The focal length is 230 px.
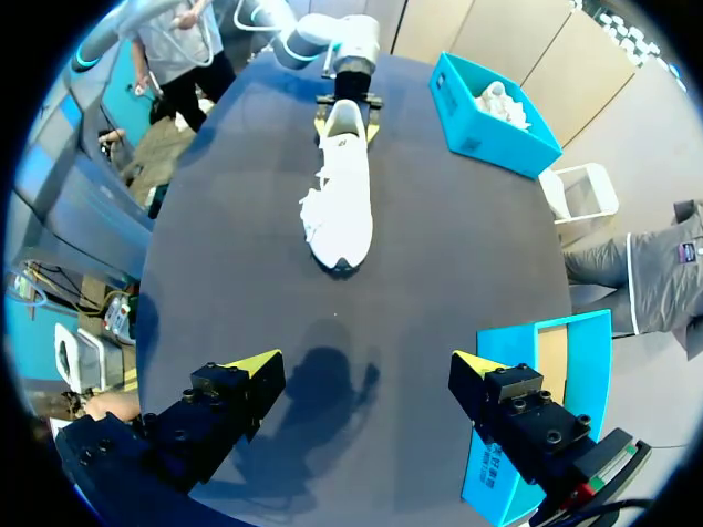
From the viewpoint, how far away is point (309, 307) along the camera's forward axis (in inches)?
13.61

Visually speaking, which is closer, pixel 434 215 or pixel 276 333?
pixel 276 333

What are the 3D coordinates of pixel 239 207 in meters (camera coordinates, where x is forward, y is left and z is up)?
(0.385, 0.206, 0.103)

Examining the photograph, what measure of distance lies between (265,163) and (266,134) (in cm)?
9.3

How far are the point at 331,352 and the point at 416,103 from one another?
652mm

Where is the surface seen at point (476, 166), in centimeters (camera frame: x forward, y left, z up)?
(47.2, -29.8, 23.9)

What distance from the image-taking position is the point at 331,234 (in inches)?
12.44

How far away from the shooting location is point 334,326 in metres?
0.341

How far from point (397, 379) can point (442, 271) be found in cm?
19.5

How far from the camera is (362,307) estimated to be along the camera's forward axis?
1.157ft

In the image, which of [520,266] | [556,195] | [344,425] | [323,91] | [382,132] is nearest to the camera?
[344,425]

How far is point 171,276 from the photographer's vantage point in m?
0.334

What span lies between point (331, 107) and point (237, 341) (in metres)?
0.462

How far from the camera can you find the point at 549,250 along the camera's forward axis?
1.403ft

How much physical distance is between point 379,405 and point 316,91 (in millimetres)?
731

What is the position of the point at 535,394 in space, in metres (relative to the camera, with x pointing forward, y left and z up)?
(0.059, -0.071, -0.051)

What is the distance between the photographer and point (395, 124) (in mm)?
485

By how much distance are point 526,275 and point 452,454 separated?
39.4cm

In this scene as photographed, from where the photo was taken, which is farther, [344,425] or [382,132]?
[382,132]

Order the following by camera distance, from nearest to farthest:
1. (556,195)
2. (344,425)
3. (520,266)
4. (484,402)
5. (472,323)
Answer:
(484,402) < (344,425) < (472,323) < (520,266) < (556,195)

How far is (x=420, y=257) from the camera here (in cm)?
38.6

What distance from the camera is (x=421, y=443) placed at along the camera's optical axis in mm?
289

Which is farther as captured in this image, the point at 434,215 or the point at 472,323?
the point at 434,215
